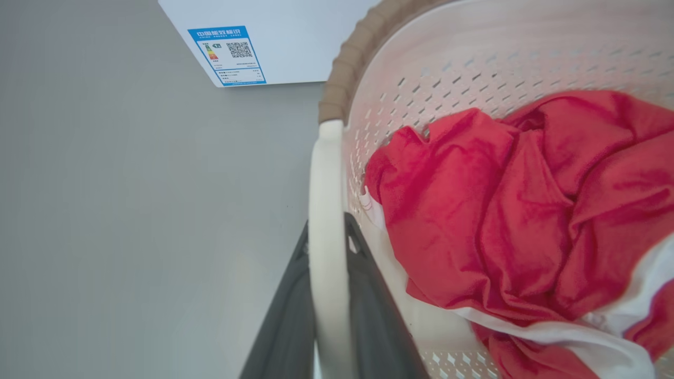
Operator: what depth is point (199, 164) at
Give it in millimetres.
Robot: Approx. 395 mm
Operator: Need the camera-distance difference: point (107, 79) minus point (503, 116). Give it in millimetres.
Robot: Approx. 218 mm
Operator: Hey, which is nearer the camera, point (247, 50) or point (228, 159)?
Robot: Point (247, 50)
Operator: In this picture, how far from the camera is point (254, 118) (millimetres)?
Robot: Approx. 409 mm
Operator: How far does point (213, 102) lie from the point of view of this shot (millimetres)?
Robot: Approx. 416 mm
